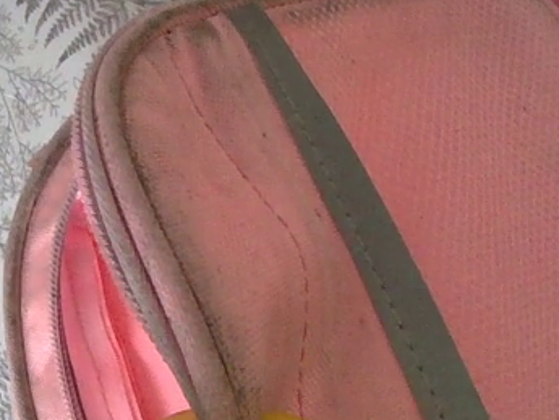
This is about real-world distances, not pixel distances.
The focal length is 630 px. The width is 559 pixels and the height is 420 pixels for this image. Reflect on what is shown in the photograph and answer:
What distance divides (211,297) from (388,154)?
103 millimetres

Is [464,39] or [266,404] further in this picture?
[464,39]

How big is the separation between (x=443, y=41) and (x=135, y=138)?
13.0cm

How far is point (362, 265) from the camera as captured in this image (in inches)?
5.89

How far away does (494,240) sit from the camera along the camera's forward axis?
19.3cm

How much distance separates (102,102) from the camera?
107 millimetres

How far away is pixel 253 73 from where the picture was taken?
0.152 meters

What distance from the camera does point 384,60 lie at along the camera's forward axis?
19.3cm

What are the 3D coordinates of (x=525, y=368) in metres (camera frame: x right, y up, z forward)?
(0.070, -0.045, 0.186)

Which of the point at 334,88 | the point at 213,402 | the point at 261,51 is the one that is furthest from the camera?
the point at 334,88

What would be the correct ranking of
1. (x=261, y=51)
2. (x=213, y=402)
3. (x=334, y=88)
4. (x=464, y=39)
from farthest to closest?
(x=464, y=39)
(x=334, y=88)
(x=261, y=51)
(x=213, y=402)

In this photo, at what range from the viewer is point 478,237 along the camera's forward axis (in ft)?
0.627

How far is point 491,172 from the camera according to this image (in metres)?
0.198

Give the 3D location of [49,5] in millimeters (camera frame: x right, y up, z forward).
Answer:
(-139, 124, 371)

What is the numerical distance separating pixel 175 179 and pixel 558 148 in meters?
0.146

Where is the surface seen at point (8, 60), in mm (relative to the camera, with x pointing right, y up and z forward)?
(-166, 92, 374)

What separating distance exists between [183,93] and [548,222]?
127mm

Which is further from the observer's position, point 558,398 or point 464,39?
point 464,39

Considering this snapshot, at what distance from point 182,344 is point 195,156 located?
0.142 ft

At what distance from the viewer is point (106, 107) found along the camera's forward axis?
0.107 meters

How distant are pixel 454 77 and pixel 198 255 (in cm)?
13.2

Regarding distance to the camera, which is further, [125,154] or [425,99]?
[425,99]

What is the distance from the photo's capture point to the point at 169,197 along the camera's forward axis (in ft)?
0.345
